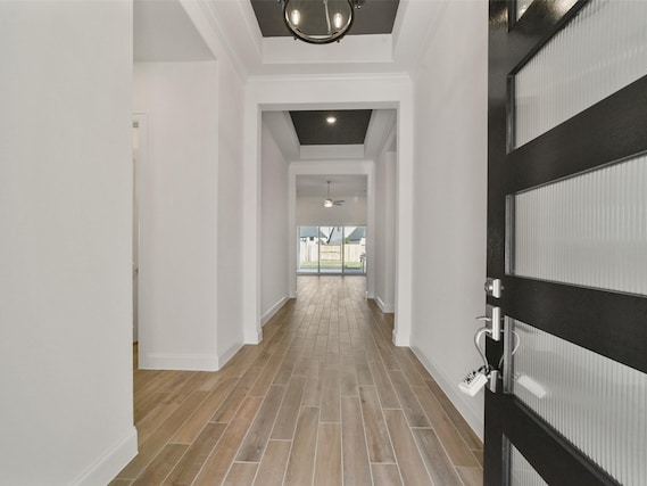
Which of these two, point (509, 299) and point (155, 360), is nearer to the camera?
point (509, 299)

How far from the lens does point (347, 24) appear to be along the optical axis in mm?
2274

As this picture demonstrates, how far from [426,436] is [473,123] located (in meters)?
1.86

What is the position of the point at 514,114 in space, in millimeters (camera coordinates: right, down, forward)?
(639, -429, 1092)

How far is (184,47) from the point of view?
269 centimetres

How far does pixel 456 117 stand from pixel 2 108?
233cm

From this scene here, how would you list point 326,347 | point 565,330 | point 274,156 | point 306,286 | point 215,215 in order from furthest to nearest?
1. point 306,286
2. point 274,156
3. point 326,347
4. point 215,215
5. point 565,330

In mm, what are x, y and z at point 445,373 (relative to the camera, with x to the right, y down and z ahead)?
(905, 972, 2434)

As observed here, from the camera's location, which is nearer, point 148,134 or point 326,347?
point 148,134

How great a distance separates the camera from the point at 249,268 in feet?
12.1

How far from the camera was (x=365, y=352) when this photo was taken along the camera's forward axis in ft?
11.1

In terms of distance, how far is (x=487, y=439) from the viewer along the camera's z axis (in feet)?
4.05

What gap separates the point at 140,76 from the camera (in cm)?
293

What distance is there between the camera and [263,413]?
2.13 m

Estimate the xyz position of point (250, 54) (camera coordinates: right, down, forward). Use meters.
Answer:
(-0.71, -1.85, 3.24)

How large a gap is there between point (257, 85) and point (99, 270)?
2912 mm

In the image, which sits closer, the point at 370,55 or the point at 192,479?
the point at 192,479

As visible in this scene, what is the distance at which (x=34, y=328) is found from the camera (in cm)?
115

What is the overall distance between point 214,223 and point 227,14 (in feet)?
5.64

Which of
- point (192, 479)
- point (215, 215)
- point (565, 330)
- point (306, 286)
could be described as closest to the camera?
point (565, 330)

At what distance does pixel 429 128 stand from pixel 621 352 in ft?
8.62

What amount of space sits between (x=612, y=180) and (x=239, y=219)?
322 cm

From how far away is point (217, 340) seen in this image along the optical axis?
292 cm
